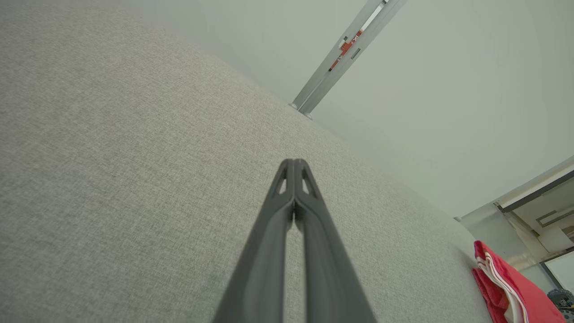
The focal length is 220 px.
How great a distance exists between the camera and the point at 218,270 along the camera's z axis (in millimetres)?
162

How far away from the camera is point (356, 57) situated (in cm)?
66.2

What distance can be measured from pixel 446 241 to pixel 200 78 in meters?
0.54

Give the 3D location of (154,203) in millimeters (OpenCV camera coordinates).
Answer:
(-100, 38, 165)

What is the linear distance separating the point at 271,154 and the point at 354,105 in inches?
22.30

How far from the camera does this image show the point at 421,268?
0.31m

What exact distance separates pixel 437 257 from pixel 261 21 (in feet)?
2.27

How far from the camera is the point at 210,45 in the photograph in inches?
26.19

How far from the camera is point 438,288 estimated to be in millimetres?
302

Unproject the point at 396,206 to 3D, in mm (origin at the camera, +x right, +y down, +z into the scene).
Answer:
(196, 93, 388)

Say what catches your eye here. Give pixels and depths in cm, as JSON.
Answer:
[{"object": "garment", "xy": [506, 291], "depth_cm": 34.4}]

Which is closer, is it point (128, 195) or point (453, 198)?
point (128, 195)

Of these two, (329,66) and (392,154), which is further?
(392,154)

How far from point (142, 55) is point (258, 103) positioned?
6.46 inches

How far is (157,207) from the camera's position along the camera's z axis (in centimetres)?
16.5

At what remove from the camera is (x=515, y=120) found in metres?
0.73

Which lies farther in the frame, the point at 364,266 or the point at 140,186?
the point at 364,266

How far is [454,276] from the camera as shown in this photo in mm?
353
